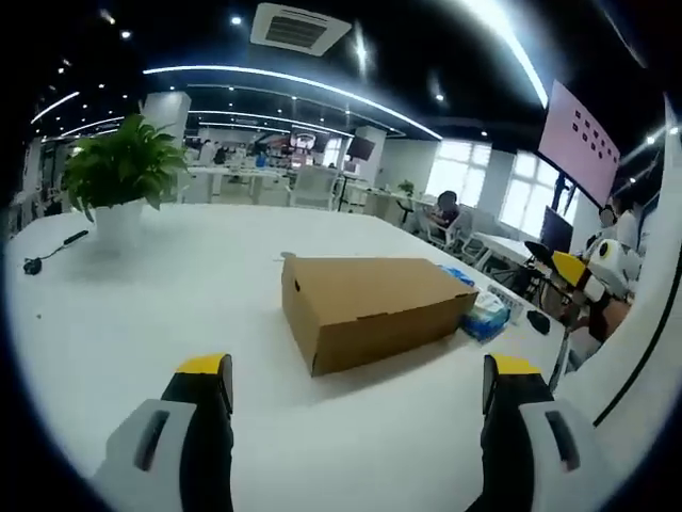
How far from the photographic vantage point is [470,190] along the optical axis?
4500mm

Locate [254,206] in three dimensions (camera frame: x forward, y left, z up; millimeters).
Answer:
(984, 479, 257)

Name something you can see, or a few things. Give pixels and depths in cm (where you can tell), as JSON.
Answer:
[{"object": "white desk", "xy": [160, 299]}, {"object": "black cable", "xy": [49, 253]}, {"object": "blue pack", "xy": [485, 317], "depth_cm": 37.4}, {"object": "potted plant", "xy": [115, 180]}, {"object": "brown box", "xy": [373, 307], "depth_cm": 25.3}]

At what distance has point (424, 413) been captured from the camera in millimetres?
219

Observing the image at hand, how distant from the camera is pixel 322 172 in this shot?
7.657 ft

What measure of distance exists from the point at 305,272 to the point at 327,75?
13.889 ft

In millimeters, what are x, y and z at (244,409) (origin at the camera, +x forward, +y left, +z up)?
(177, 115, -156)

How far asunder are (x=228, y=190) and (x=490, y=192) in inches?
242.11

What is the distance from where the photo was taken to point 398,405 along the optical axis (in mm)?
227

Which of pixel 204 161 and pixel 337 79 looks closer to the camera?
pixel 337 79

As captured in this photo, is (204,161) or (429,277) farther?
(204,161)

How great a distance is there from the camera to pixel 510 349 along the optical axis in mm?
362

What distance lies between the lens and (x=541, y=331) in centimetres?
43.6

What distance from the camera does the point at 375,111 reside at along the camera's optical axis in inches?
180.22

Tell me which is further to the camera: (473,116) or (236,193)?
(236,193)

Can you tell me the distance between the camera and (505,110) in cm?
255.7

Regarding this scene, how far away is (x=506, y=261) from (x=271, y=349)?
264.5 cm

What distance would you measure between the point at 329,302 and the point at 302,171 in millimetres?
2298
